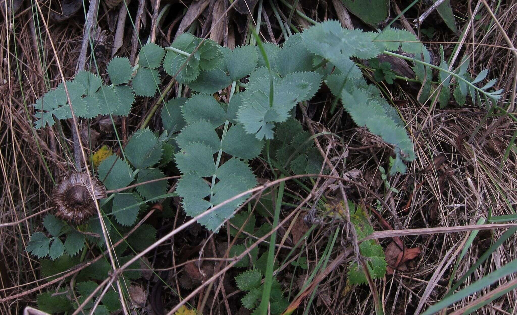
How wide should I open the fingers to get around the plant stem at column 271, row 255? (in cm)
I'd estimate 0.6 cm.
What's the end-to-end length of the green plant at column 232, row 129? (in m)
Roughly 0.507 m.
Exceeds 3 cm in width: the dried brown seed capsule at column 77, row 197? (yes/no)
Yes.
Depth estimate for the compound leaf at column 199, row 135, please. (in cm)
44.4 cm.
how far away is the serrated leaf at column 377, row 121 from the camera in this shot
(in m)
Around 0.377 m.
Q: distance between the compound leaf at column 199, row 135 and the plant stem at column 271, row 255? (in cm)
Close to 14.2 cm.
